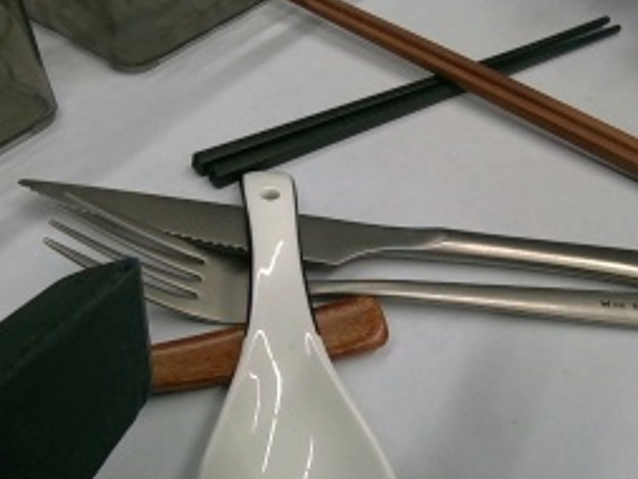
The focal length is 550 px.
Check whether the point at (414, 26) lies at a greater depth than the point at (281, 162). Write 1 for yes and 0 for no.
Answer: 1
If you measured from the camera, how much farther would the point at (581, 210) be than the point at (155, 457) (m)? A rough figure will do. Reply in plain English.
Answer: My estimate is 0.06m.
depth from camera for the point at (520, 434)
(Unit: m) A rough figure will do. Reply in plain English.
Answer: Its depth is about 0.14m.
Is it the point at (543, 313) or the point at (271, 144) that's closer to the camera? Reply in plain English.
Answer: Going with the point at (543, 313).
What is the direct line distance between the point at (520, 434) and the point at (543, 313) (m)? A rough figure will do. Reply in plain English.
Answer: approx 0.04m
